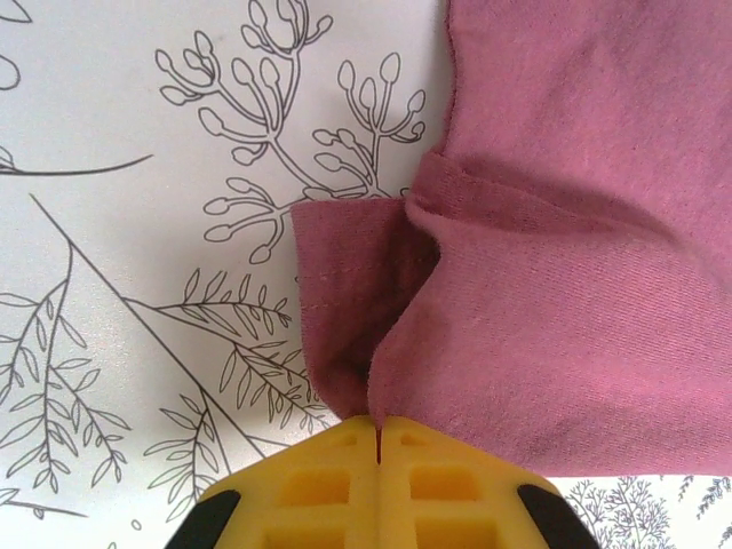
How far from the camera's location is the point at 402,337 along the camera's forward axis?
0.10m

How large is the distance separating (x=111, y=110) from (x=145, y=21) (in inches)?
0.68

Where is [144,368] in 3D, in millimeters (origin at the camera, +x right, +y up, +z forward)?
(-47, -19, 92)

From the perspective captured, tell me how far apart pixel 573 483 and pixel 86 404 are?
12.7 centimetres

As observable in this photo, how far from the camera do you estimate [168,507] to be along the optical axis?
0.10 meters

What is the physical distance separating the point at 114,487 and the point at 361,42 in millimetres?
108

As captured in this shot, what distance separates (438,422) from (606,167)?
7.2 centimetres

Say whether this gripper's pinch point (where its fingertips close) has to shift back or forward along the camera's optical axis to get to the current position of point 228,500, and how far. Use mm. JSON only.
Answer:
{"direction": "back", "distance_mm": 32}

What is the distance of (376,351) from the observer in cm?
9.7

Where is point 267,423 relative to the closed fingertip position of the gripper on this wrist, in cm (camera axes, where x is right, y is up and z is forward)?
(-2.5, 0.1, 0.7)

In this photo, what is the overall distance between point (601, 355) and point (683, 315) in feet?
0.07

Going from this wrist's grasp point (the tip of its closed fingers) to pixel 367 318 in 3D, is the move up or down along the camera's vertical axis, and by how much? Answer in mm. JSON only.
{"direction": "up", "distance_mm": 25}

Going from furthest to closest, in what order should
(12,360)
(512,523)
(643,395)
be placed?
(643,395), (12,360), (512,523)

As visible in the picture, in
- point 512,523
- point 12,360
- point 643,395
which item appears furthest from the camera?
point 643,395

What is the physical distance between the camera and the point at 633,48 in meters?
0.10

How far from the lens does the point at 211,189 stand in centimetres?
8.8

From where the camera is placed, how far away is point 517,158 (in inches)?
3.96

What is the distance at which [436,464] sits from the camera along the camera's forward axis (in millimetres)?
72

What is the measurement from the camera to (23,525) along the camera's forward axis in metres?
0.09

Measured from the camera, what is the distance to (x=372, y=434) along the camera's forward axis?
0.269 feet

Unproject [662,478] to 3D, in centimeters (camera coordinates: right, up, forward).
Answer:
(9.1, -6.3, 13.7)

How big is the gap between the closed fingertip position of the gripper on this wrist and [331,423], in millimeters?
16

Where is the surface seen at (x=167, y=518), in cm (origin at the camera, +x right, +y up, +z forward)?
(-4.6, -5.5, 10.0)

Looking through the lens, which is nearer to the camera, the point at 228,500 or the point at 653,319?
the point at 228,500

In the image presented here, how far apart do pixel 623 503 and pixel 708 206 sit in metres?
0.09
